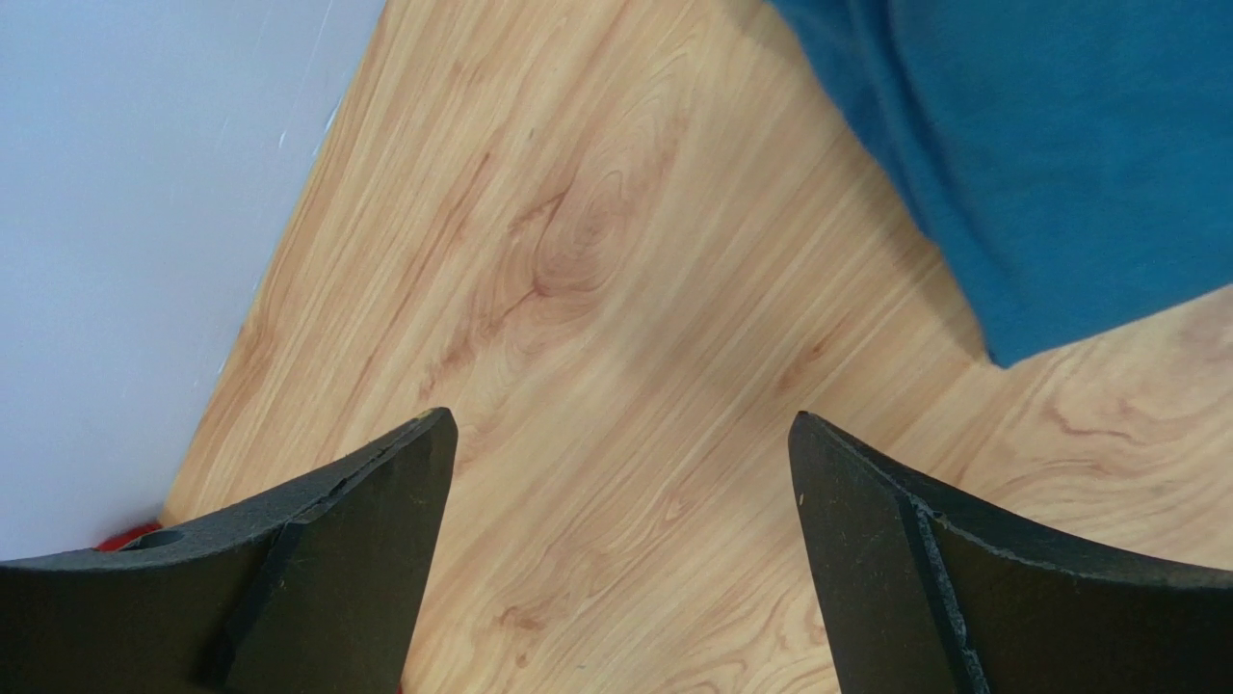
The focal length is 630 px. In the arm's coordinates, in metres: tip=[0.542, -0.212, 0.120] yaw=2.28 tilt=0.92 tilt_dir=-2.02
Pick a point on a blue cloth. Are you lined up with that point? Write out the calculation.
Blue cloth: at (1037, 112)
Spot straight below the gripper: (748, 390)
Error right in the image ≈ 0.089 m
Error up in the image ≈ 0.090 m
Image right, in the arm's axes = (cos(yaw), sin(yaw)) = (cos(2.28), sin(2.28)) = (-0.651, 0.759)
Image up, in the arm's axes = (-sin(yaw), cos(yaw)) = (-0.759, -0.651)
Move = error right × image right + error up × image up = 0.089 × (-0.651, 0.759) + 0.090 × (-0.759, -0.651) = (-0.126, 0.009) m
Target = tip + move = (0.542, -0.212) + (-0.126, 0.009) = (0.416, -0.203) m
Distance to move = √((-0.126)² + 0.009²) = 0.126 m
Lined up (within 0.02 m)? 0.126 ≥ 0.02, so no
